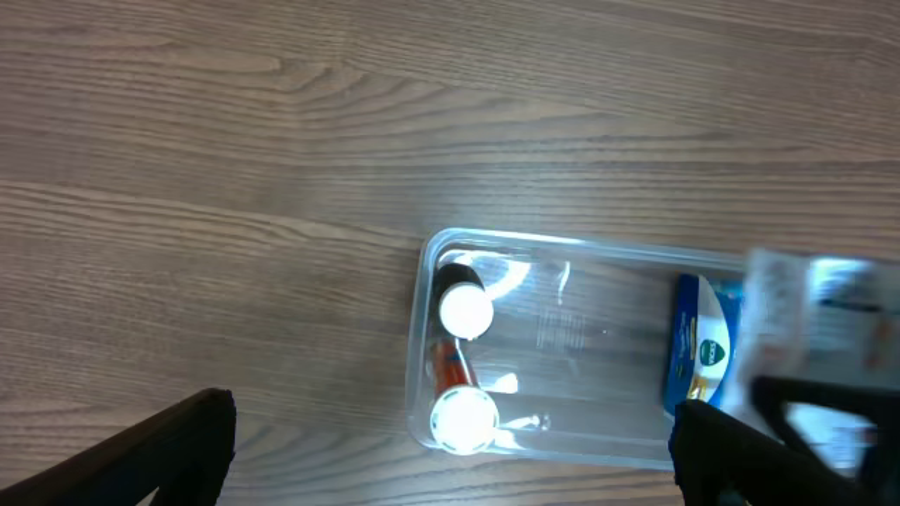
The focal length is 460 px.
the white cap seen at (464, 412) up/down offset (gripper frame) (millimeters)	61 down
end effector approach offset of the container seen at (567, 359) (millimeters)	225
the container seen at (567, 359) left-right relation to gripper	right
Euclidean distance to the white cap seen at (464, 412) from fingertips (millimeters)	87
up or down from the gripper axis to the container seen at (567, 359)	down
